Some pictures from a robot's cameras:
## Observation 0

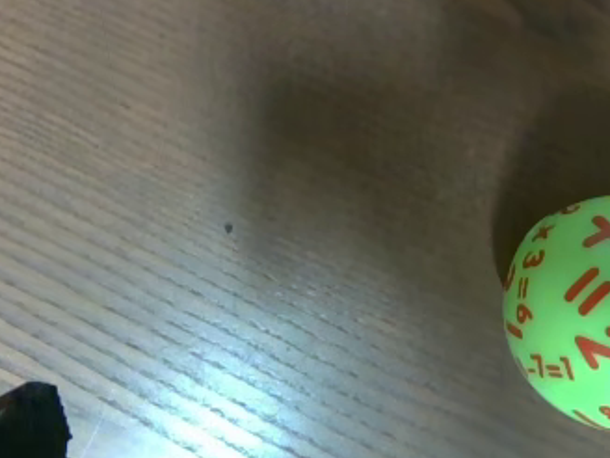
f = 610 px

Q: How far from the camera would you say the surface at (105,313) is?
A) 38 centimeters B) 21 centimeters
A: B
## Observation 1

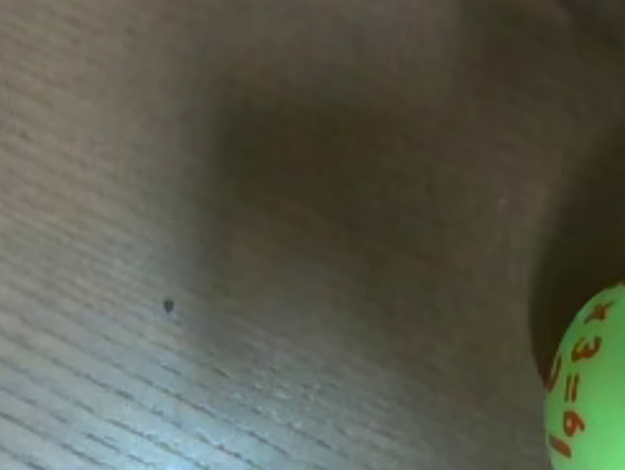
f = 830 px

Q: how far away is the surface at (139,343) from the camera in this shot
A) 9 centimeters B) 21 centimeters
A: B
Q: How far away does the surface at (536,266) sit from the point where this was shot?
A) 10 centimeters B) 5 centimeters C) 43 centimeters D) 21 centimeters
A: D
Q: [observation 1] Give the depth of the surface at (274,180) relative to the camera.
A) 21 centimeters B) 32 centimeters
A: A
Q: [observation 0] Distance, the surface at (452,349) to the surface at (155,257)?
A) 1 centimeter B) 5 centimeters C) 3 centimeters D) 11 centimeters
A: D
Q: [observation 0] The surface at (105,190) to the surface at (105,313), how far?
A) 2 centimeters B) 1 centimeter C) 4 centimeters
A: C
